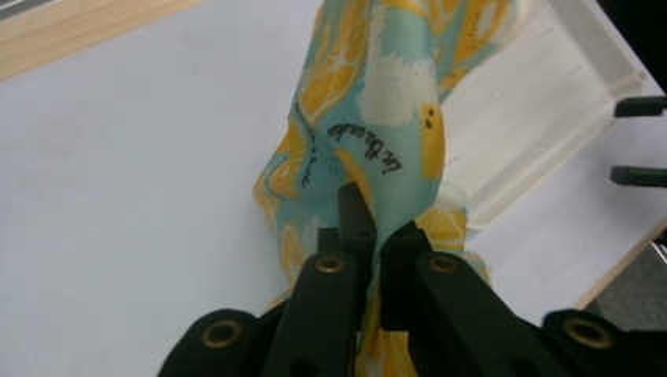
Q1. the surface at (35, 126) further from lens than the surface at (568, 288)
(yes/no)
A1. no

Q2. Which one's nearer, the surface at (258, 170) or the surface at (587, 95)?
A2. the surface at (258, 170)

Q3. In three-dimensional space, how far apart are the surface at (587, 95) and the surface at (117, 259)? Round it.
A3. Just about 22 inches.

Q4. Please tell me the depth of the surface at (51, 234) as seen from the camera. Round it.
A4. Roughly 12 inches.

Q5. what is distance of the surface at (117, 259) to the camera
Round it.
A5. 12 inches or so.

